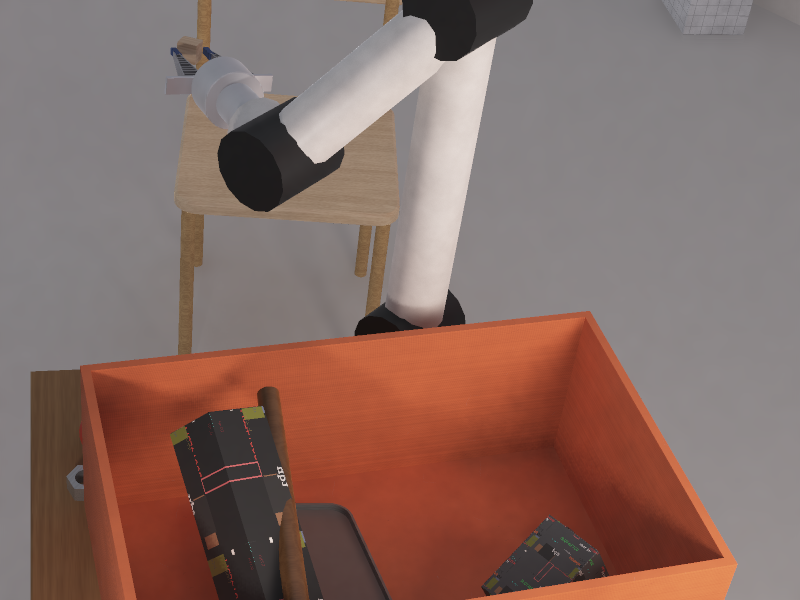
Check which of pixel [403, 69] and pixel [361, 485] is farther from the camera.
Pixel [361, 485].

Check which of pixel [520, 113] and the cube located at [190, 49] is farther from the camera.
Pixel [520, 113].

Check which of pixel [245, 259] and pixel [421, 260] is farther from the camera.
Pixel [245, 259].

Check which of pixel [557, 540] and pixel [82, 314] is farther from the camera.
Pixel [82, 314].

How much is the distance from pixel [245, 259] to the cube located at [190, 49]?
About 1.68 m.

